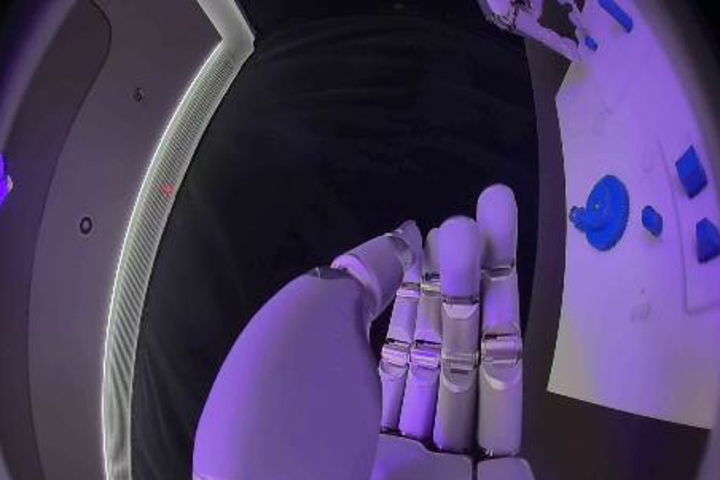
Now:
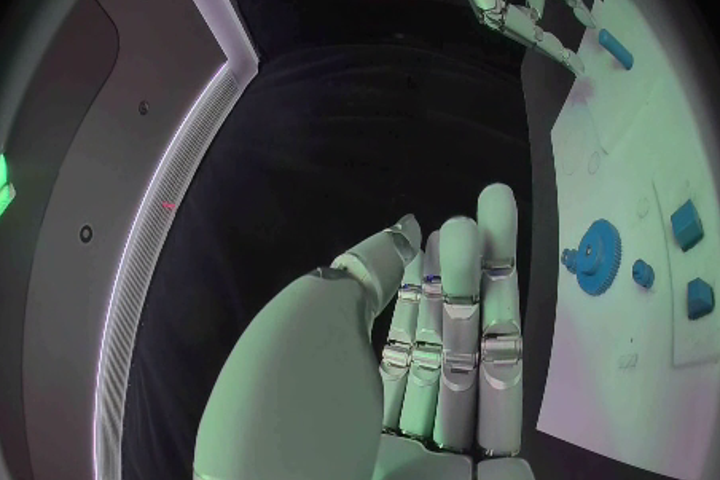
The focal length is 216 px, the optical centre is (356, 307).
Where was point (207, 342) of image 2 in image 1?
[212, 321]
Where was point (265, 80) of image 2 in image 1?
[261, 57]
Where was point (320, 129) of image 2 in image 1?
[320, 102]
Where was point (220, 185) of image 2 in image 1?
[220, 165]
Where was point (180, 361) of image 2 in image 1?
[186, 343]
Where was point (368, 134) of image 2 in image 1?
[369, 104]
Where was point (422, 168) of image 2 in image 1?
[426, 136]
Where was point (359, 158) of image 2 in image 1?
[360, 128]
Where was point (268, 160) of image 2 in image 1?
[268, 136]
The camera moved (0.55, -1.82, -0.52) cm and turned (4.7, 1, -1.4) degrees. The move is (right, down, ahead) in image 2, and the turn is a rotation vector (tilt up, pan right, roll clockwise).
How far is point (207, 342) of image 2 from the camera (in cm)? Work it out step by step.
Match in image 1: (212, 321)
Lens distortion: too large to triangulate
Depth by eye: about 70.8 cm
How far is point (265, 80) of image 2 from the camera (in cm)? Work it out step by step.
Match in image 1: (261, 57)
Lens distortion: too large to triangulate
Depth by eye: about 108.1 cm
